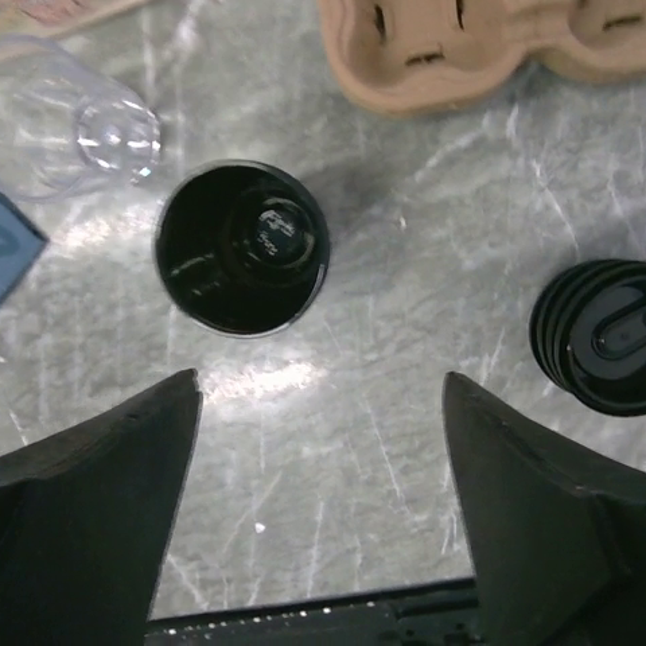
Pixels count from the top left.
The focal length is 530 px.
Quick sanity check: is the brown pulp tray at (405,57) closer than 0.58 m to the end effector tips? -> yes
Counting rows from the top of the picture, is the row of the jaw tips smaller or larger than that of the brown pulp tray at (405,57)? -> larger
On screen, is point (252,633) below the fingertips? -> yes
